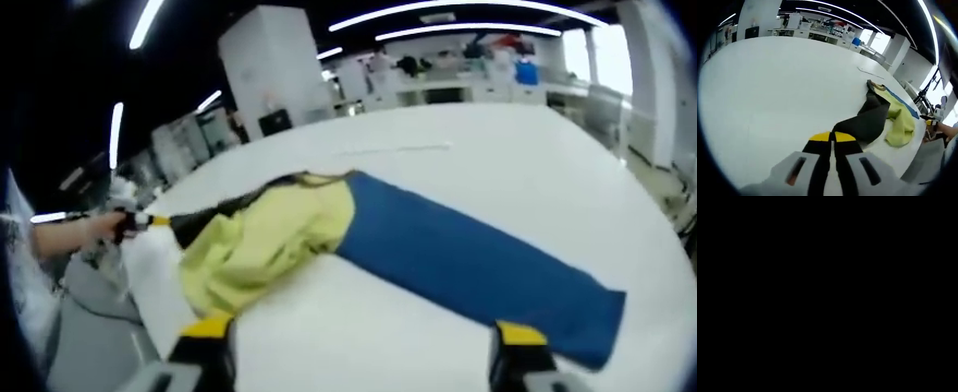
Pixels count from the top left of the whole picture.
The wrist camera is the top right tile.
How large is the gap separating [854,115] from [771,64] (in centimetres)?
35.7

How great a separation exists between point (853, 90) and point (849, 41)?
2.458 m

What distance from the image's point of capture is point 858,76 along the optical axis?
428 millimetres

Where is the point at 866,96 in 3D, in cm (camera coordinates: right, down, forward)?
(13.4, 0.5, 31.3)

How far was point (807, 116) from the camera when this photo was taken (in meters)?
0.180

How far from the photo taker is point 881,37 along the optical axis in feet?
14.166

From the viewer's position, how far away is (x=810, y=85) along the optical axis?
0.256 m

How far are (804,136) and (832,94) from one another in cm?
15.1

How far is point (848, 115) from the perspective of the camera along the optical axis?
22.1cm

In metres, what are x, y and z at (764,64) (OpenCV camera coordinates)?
(-0.275, -0.126, 0.255)

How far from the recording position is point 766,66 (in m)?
0.251

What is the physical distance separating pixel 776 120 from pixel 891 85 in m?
0.738

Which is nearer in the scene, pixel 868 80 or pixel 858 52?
pixel 868 80

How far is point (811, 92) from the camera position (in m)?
0.238

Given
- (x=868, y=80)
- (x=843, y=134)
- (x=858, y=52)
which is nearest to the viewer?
(x=843, y=134)

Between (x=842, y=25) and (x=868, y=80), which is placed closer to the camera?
(x=868, y=80)

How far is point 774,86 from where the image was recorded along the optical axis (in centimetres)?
20.3
